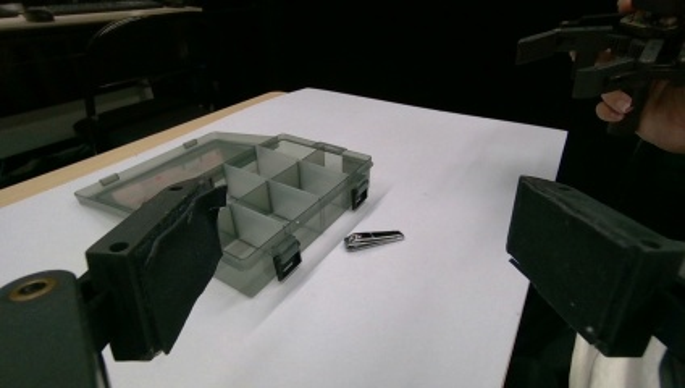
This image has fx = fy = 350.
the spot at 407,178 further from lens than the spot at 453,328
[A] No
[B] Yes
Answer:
B
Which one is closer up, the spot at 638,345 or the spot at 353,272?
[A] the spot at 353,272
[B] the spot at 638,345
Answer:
B
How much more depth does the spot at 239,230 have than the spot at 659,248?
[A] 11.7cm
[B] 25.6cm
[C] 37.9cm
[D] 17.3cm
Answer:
B
